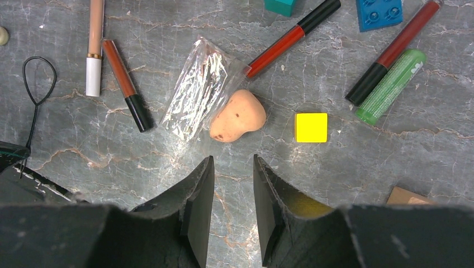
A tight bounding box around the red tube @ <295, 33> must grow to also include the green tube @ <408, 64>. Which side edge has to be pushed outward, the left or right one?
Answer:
Right
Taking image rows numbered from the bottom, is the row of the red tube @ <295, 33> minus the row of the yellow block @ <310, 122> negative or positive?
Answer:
Positive
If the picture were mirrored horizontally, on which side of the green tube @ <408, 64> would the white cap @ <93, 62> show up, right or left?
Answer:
Right
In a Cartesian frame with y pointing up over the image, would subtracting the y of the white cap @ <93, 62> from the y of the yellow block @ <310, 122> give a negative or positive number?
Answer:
Negative
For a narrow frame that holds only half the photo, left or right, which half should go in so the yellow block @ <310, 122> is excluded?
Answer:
Left
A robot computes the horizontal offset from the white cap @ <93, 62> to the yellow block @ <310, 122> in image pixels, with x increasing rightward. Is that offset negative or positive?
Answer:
Positive
